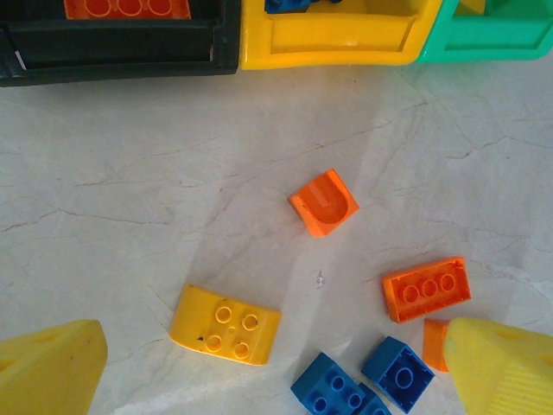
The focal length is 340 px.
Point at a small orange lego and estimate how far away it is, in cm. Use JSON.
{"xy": [323, 202], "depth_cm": 21.6}
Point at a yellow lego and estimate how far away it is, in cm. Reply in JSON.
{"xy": [213, 324], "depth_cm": 18.8}
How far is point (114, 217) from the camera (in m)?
0.196
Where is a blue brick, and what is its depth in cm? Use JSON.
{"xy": [394, 367], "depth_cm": 21.8}
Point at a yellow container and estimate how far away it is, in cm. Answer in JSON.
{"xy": [350, 32], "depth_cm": 19.7}
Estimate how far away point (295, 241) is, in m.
0.225
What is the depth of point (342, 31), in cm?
19.5
